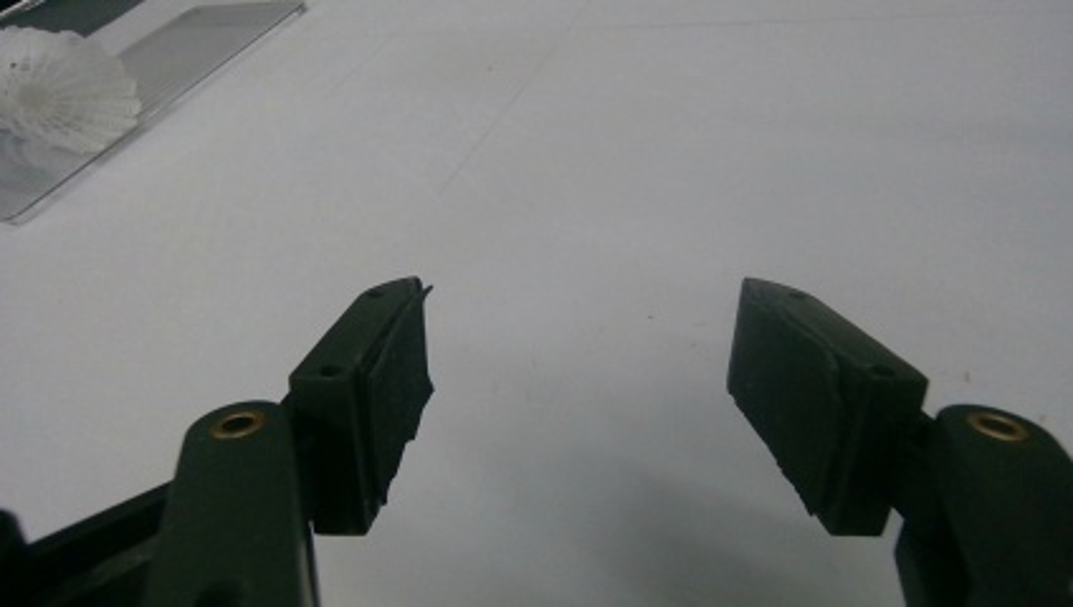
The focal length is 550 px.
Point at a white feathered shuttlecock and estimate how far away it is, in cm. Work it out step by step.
Pixel: (69, 89)
Endpoints: (70, 34), (70, 150)
Span in the image = 150 - 34 = 116 px
Real span ≈ 6.8 cm
Distance from the camera = focal length * real span / span in the image = 550 * 6.8 / 116 = 32.2 cm
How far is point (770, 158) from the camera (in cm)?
18.9
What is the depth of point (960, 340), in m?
0.13
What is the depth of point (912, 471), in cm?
6.5
